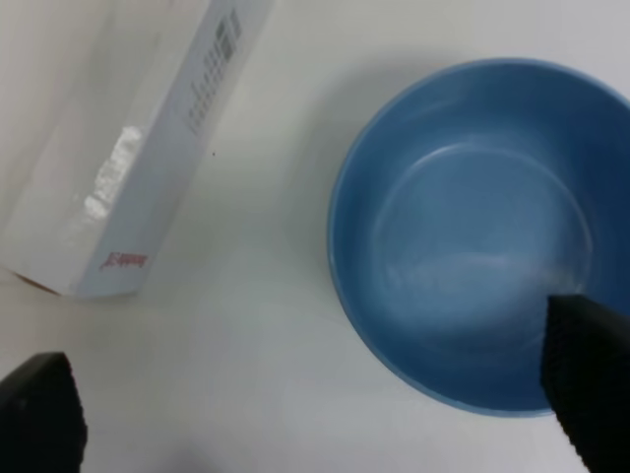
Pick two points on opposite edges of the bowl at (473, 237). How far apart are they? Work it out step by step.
True size ~ 12.1 cm
Edges: (478, 61), (478, 413)
Apparent size = 413 - 61 = 352 px
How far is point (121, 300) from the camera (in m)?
0.264
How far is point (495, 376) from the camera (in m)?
0.228
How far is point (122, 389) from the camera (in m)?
0.257
